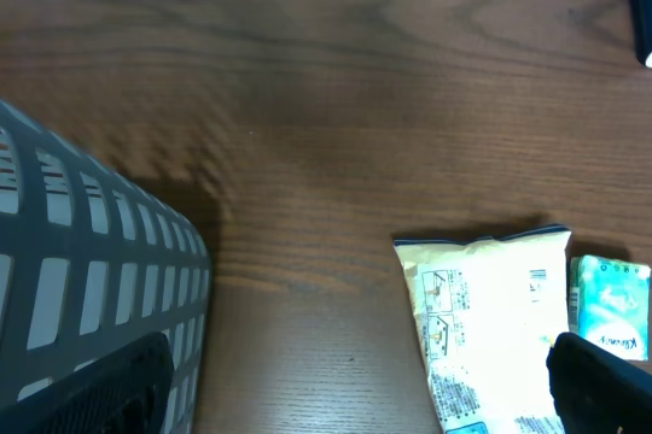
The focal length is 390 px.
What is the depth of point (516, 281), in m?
0.29
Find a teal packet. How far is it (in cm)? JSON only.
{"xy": [610, 282], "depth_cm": 29.7}
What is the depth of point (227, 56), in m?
0.36
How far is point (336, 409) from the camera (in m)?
0.31
